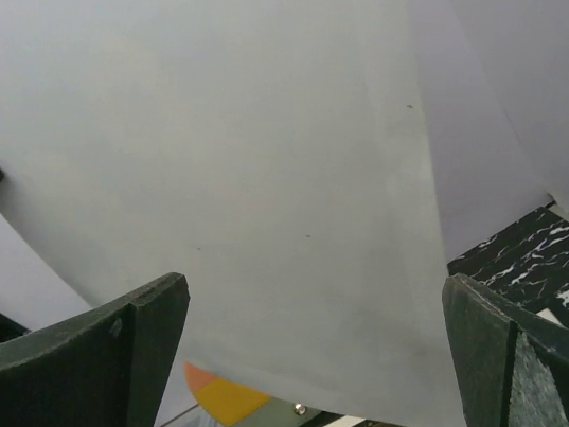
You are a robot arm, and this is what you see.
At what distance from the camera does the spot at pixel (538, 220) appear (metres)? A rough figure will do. approximately 0.78 metres
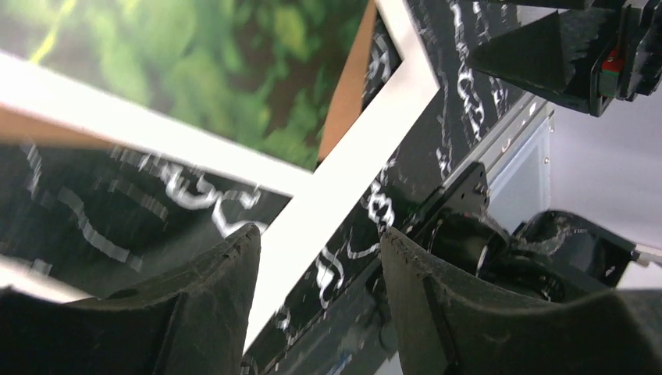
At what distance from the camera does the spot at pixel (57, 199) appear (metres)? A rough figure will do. approximately 0.15 metres
